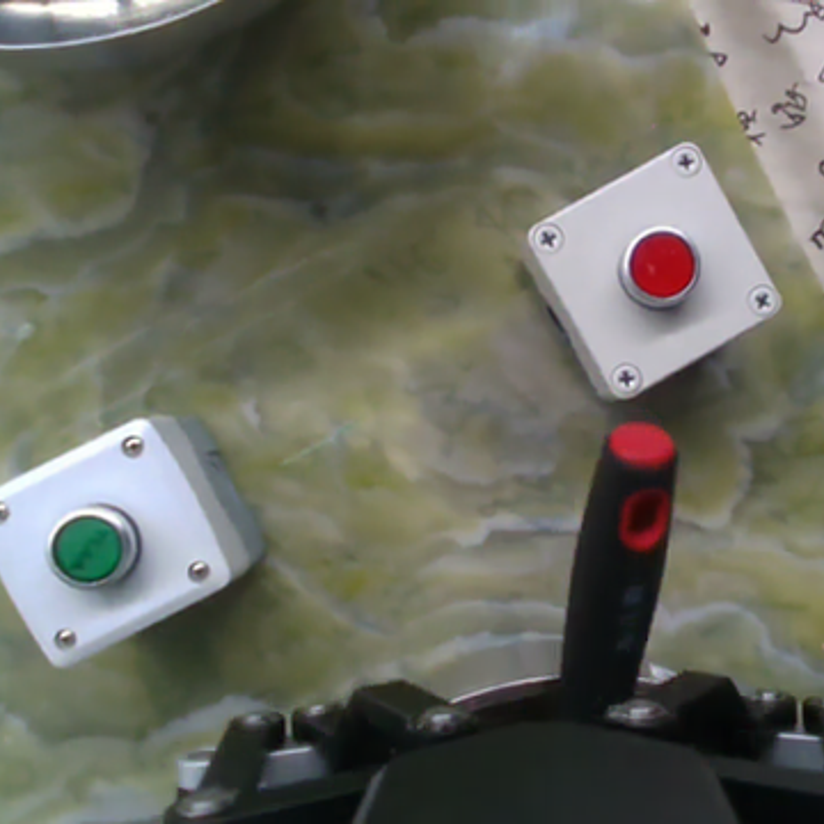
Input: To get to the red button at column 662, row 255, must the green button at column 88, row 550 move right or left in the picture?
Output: right
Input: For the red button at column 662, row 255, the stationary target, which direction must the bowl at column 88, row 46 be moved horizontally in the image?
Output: right
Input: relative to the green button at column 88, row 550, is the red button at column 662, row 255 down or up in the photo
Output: up
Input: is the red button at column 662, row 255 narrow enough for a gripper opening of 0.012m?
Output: No
